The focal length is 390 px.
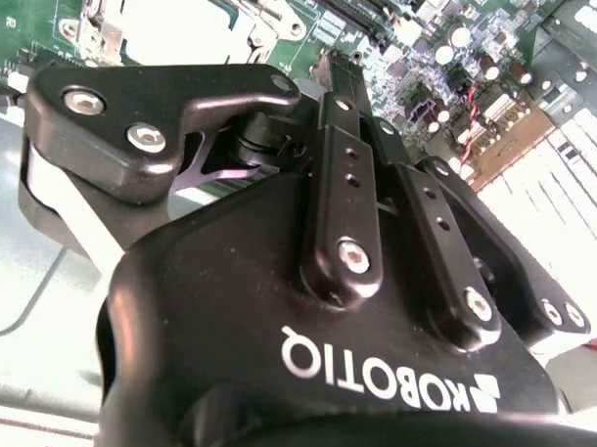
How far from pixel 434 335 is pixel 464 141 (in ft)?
0.529

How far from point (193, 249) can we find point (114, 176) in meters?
0.021

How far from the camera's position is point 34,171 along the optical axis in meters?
0.075

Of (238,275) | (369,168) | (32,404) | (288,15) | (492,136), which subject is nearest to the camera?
(238,275)

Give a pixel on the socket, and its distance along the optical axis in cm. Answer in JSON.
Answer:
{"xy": [176, 23], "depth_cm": 17.2}

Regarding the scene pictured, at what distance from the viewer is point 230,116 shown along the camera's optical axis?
0.096m

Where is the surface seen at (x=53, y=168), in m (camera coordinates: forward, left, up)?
(0.071, 0.045, 0.010)

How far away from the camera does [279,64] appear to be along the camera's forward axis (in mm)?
192

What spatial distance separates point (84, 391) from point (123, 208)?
0.124 m

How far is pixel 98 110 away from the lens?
7.1 cm

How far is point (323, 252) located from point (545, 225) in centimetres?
14.2

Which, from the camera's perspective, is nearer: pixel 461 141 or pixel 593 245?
pixel 593 245

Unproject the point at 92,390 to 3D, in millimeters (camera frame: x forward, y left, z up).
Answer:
(158, 84, -69)

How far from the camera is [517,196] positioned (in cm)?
18.0

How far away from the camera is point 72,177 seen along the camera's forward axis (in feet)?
0.229

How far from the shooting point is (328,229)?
2.68 inches

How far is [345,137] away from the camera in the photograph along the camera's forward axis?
96 mm

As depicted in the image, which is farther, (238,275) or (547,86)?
(547,86)
